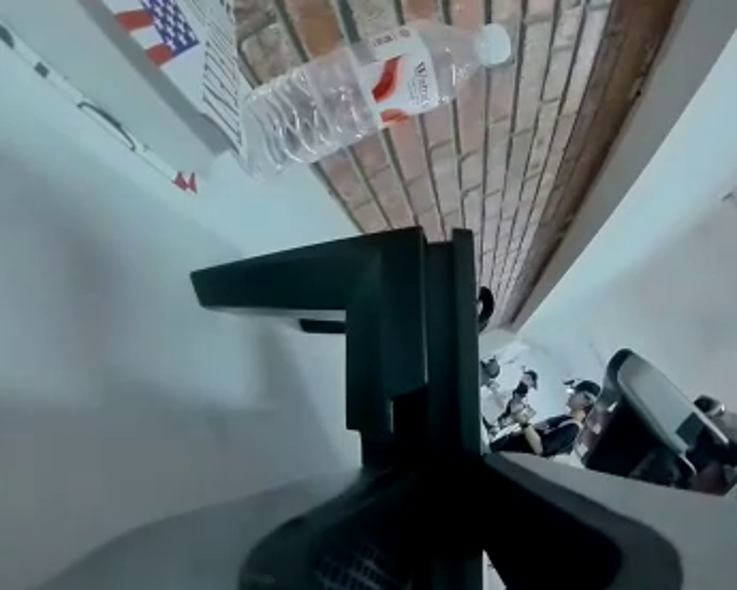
- How far from the camera would you say the spot at pixel column 242, row 383 is?
A: 25 cm B: 14 cm C: 8 cm
- B: 14 cm
- Between the spot at pixel column 306, row 351 and the spot at pixel column 421, row 287, what's closest to the camera?
A: the spot at pixel column 421, row 287 B: the spot at pixel column 306, row 351
- A: the spot at pixel column 421, row 287
- From the camera's viewpoint, is the spot at pixel column 688, row 60 closer in than the spot at pixel column 701, row 216?
A: Yes B: No
- A: Yes
- What's the spatial distance between the spot at pixel column 242, row 383 and the spot at pixel column 701, row 216?
A: 610 cm B: 271 cm C: 406 cm D: 914 cm
- B: 271 cm
- Which is further off, the spot at pixel column 191, row 264 or the spot at pixel column 607, row 420?
A: the spot at pixel column 191, row 264 B: the spot at pixel column 607, row 420
- B: the spot at pixel column 607, row 420
